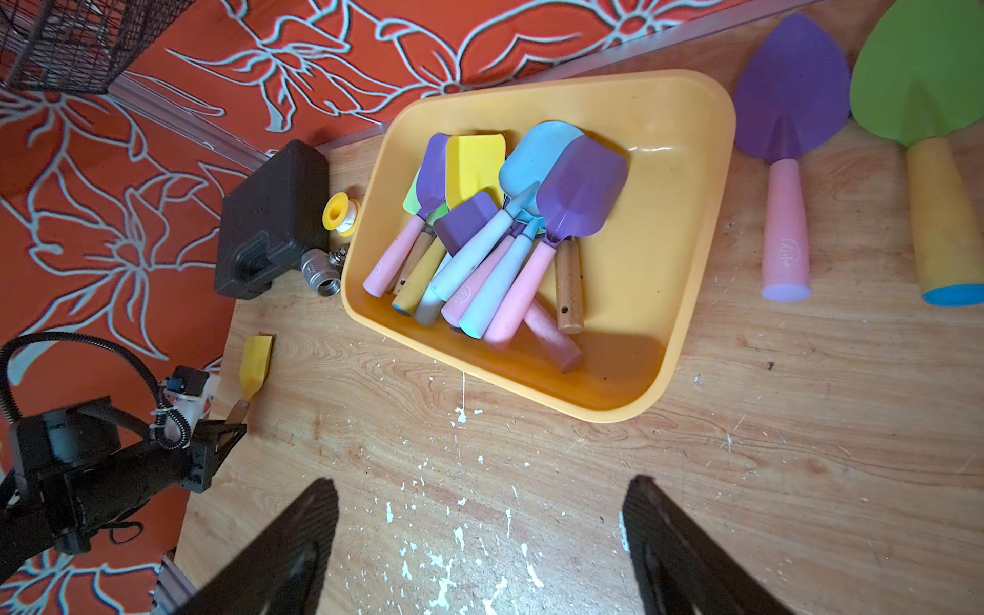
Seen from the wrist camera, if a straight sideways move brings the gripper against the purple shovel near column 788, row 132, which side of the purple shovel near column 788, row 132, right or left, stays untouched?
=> Right.
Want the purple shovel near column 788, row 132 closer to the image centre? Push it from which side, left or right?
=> Right.
